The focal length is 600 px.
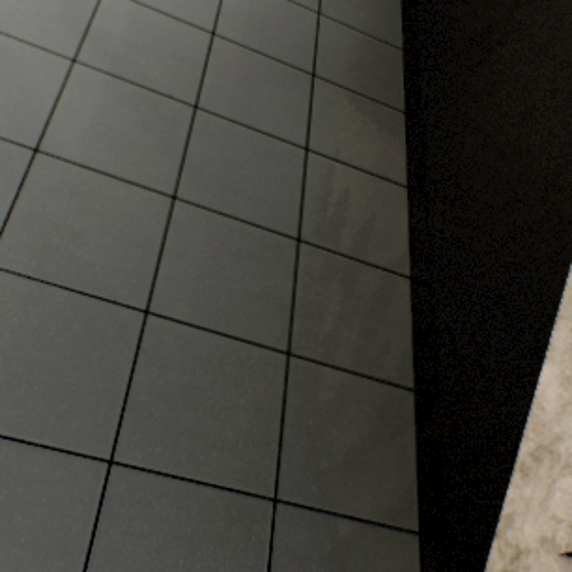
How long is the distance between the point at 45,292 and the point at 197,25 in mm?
1570

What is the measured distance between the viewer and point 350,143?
109 inches

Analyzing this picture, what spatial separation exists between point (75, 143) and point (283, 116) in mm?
943

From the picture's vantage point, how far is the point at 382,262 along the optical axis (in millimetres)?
2456

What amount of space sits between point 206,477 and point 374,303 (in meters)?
0.97

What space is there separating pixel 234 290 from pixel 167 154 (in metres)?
0.62

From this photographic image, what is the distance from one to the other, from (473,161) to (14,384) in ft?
6.32

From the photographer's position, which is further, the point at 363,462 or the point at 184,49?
the point at 184,49

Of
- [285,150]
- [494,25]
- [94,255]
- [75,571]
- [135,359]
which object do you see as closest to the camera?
[75,571]

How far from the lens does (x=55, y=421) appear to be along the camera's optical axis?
1.59 metres

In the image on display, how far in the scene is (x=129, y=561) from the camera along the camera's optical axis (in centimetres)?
149

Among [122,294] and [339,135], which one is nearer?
[122,294]

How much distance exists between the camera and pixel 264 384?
76.3 inches

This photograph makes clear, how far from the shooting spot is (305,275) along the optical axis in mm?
2253

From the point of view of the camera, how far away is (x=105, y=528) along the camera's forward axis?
151 centimetres

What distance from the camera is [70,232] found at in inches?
75.7

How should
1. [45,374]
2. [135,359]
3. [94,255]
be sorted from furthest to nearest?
[94,255], [135,359], [45,374]

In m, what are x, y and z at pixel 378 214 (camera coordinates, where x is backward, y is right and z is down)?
(-2.60, 0.37, -0.29)

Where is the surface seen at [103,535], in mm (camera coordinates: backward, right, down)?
(-1495, -484, 660)

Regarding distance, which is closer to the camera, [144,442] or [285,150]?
[144,442]

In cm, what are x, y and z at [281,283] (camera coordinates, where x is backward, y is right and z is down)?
(-219, -3, 0)

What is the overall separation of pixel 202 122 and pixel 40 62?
652mm

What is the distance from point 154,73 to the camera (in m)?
2.47
